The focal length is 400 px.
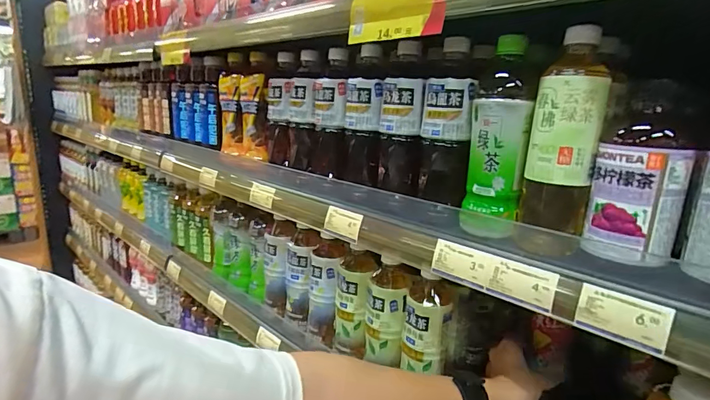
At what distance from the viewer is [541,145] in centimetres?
38.5

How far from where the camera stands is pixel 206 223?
0.908m

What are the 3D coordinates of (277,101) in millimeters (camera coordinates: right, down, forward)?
(-133, -167, 683)

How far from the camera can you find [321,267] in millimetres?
645

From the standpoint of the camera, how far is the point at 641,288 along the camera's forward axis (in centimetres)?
33.5

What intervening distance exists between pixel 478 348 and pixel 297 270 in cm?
32.2

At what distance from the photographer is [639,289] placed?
334mm

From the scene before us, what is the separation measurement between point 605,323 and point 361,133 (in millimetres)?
351

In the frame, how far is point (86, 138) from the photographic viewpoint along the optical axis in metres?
1.489

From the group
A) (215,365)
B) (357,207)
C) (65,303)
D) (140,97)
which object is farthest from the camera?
(140,97)

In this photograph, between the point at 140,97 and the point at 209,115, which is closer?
the point at 209,115

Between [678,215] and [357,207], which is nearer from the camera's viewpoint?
[678,215]

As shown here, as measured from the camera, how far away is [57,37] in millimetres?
1574

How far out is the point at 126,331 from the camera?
0.228 m

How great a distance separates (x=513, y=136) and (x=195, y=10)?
2.301 ft

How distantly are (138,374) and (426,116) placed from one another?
375mm

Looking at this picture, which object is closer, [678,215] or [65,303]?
[65,303]

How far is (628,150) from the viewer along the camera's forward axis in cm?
34.0

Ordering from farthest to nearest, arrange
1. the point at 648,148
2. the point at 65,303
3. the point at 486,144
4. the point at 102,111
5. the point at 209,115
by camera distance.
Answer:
the point at 102,111 → the point at 209,115 → the point at 486,144 → the point at 648,148 → the point at 65,303

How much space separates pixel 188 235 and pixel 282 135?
41.6 centimetres

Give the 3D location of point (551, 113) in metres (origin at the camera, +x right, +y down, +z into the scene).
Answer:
(0.184, -0.081, 0.374)

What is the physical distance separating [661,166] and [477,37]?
0.218 m

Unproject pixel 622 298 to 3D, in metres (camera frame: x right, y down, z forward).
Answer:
(0.226, 0.083, 0.338)
